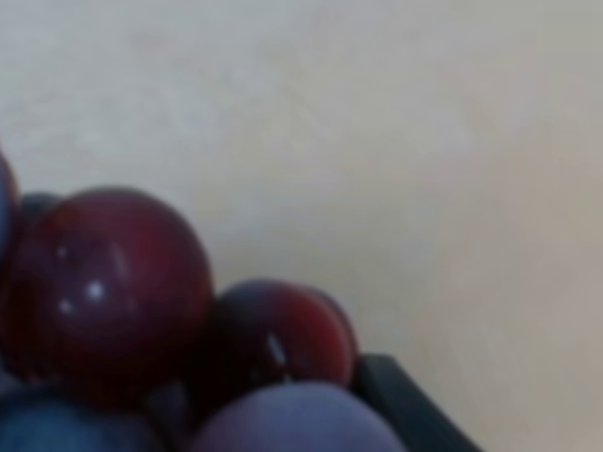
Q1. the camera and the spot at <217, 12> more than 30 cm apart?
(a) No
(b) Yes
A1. b

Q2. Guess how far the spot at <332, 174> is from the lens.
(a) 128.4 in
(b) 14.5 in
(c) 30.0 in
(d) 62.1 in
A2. b

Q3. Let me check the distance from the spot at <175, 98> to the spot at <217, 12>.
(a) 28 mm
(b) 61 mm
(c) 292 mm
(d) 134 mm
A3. b

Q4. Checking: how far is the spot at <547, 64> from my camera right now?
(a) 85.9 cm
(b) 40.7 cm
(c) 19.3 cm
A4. b

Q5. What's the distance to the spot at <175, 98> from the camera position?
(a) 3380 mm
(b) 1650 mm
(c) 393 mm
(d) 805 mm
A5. c

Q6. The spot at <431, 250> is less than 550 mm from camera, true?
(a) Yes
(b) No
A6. a

